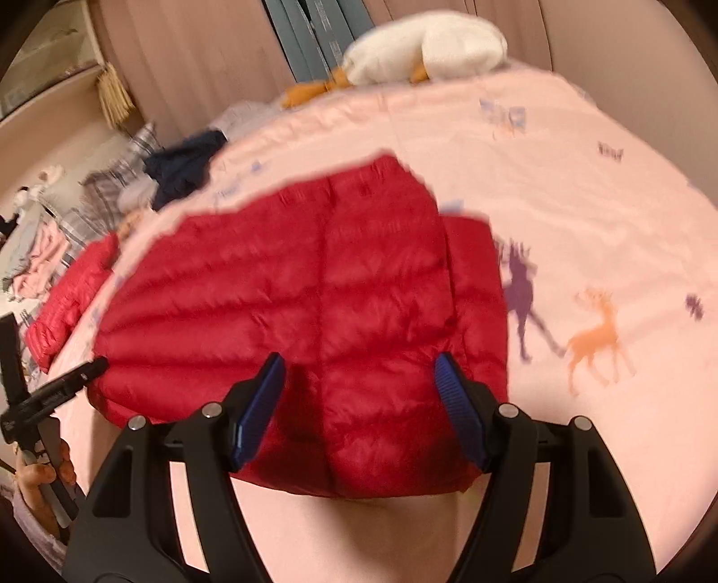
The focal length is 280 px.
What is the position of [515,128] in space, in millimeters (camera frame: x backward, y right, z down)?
(-362, 268, -269)

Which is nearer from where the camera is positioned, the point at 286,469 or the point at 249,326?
the point at 286,469

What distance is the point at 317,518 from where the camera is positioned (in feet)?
0.374

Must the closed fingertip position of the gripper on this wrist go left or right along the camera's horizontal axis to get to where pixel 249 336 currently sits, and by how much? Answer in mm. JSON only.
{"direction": "left", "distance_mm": 59}

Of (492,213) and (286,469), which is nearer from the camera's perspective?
(286,469)

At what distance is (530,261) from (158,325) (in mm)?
284

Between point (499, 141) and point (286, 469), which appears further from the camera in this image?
point (499, 141)

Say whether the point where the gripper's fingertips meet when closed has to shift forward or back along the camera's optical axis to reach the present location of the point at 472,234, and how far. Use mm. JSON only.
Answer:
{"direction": "forward", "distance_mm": 39}

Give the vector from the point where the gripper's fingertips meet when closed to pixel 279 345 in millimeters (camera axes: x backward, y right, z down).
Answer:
(-2, -41, -6)

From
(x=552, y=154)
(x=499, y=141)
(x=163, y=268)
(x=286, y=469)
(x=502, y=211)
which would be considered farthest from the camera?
(x=499, y=141)

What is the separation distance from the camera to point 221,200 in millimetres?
528

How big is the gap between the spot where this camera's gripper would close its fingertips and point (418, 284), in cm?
4.6

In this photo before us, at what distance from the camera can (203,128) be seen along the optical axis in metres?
1.253

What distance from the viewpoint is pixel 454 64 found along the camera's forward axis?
0.489m

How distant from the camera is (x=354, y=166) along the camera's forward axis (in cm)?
25.5

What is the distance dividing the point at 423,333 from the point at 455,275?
40 mm

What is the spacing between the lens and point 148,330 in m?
0.155

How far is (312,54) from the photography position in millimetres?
981

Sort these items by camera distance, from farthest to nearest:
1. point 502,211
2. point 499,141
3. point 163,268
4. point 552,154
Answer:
point 499,141
point 552,154
point 502,211
point 163,268

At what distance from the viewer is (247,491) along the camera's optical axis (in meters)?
0.132

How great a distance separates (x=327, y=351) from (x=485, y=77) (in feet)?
2.394

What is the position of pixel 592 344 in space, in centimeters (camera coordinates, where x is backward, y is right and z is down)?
(-12.7, 15.0, 3.8)

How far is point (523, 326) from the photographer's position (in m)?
0.157

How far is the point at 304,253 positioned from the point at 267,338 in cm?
5.4

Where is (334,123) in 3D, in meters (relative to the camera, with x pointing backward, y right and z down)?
(-0.587, -0.060, -0.392)

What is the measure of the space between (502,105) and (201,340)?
0.691 metres

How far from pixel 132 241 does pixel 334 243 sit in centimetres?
88.1
